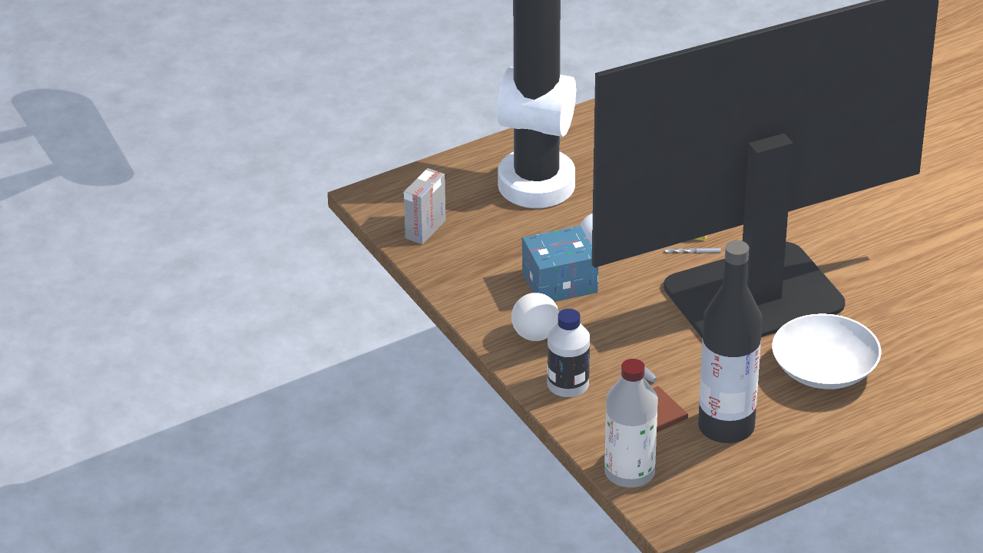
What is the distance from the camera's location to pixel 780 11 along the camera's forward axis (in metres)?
5.736

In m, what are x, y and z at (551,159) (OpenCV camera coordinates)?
(0.088, -0.172, 4.045)

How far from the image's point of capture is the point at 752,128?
3.704 metres

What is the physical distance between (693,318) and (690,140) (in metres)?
0.301

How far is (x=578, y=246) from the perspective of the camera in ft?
12.758

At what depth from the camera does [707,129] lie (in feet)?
12.042

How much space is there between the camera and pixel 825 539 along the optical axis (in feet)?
14.809

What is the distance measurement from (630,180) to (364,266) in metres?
1.483

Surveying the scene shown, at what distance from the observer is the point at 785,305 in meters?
3.871

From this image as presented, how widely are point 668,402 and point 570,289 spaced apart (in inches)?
10.40

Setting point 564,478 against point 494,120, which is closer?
point 564,478

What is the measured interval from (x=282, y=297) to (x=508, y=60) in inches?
34.03

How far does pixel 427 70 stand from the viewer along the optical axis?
5579 millimetres

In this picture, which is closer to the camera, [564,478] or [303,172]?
[564,478]

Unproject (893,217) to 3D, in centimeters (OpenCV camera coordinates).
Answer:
(59.0, -8.6, 404.2)

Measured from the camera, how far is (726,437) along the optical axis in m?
3.656

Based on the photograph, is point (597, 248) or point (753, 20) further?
point (753, 20)

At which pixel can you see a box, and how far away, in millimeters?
[560,263], 3859 millimeters

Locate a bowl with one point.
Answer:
(826, 350)
